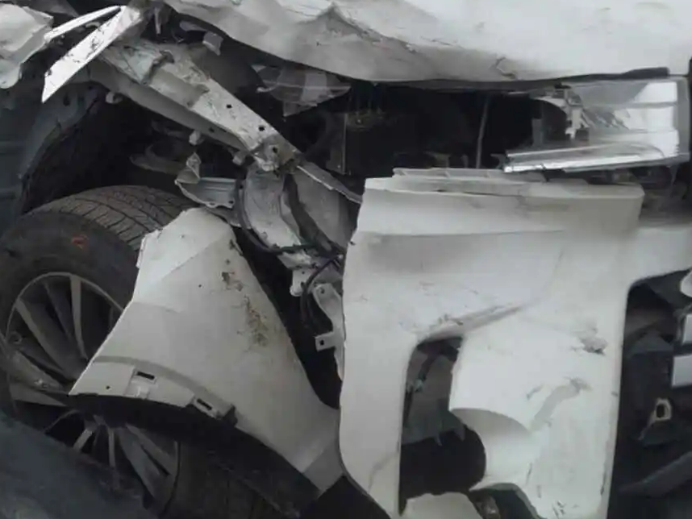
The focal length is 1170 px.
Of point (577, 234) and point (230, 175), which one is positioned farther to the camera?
point (230, 175)

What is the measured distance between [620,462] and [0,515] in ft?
3.78

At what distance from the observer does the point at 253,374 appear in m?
2.12

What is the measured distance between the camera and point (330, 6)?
2010 mm

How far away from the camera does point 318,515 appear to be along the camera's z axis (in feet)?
9.38

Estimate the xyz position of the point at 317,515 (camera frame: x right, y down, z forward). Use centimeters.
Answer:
(-7, 60, 286)

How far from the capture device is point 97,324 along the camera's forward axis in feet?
7.92

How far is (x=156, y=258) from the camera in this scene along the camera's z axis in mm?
2158

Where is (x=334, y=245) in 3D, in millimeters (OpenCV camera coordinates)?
(-23, -27, 2158)

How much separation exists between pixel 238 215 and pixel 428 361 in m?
0.54

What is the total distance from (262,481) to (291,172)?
0.57 m

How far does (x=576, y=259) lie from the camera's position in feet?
6.23

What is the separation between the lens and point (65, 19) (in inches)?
97.5

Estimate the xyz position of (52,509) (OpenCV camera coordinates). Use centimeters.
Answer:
(-56, 48, 225)

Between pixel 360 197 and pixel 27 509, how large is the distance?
2.90ft

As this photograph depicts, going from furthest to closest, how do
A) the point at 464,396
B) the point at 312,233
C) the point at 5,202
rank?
the point at 5,202 → the point at 312,233 → the point at 464,396

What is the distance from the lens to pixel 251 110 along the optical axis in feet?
7.18

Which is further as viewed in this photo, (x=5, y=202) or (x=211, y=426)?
(x=5, y=202)

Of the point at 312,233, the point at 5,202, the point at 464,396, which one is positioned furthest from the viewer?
the point at 5,202

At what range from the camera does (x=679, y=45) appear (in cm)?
201

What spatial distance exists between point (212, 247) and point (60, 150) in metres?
0.57

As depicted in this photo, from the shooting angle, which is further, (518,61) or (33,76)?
(33,76)

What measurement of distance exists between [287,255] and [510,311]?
48 cm
